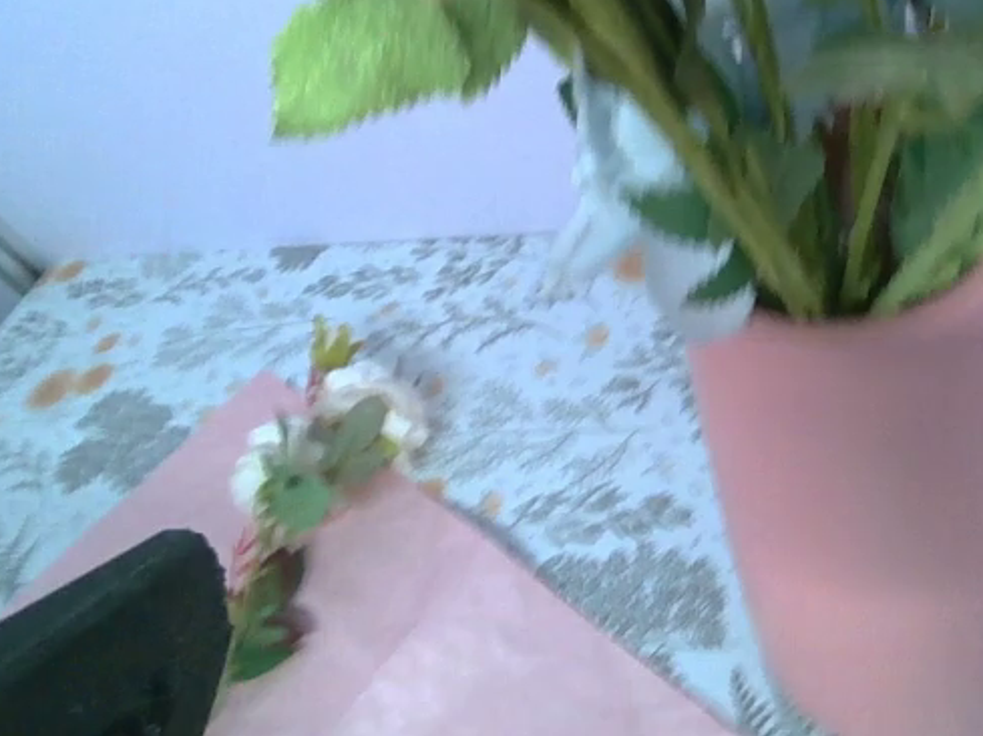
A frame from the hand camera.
[request] How far must I push the gripper forward so the fingertips line up with the pink sheet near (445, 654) (inches)?
[reply] 9.5
[request] How much should the claw move across and up or down to aim at the pink sheet (inches)? Use signs: + is right and up.
[reply] (-3.5, -11.8)
[request] How far from the camera would you say the vase is (inches)?
[reply] 7.8
[request] Does the vase appear on the left or right relative to the tool tip?
[reply] right
